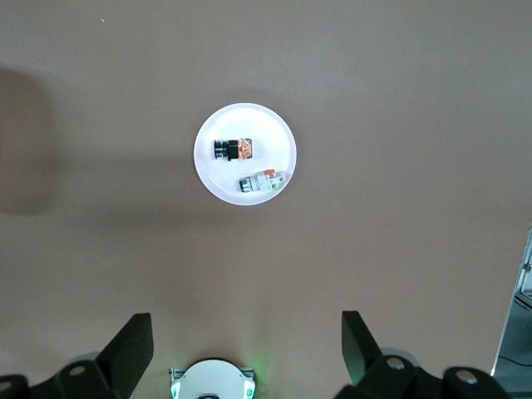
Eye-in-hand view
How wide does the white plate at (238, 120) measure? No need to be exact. Somewhere near 19 centimeters.
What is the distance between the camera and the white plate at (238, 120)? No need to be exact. I'd estimate 57 centimeters.
